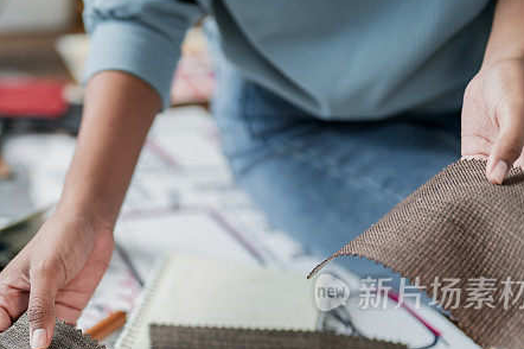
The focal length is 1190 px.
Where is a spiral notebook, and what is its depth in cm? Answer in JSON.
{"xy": [213, 302], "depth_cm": 95.5}
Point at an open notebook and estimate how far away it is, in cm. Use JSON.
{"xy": [295, 309], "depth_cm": 94.6}
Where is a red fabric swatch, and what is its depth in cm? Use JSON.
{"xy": [13, 97], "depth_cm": 129.1}
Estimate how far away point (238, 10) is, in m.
1.031
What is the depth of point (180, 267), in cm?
100.3
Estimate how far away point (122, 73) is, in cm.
98.6
